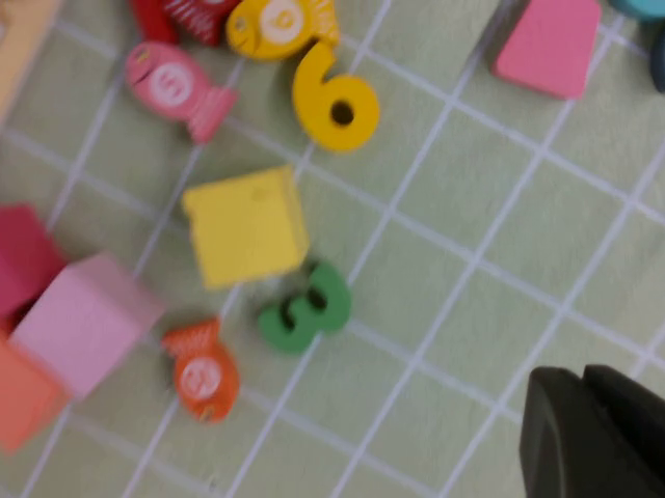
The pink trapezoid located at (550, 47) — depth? 22.7 centimeters.
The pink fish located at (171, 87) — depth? 23.5 centimeters.
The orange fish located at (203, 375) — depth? 25.1 centimeters.
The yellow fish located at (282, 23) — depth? 22.9 centimeters.
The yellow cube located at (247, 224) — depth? 21.8 centimeters.
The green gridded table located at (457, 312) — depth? 25.3 centimeters.
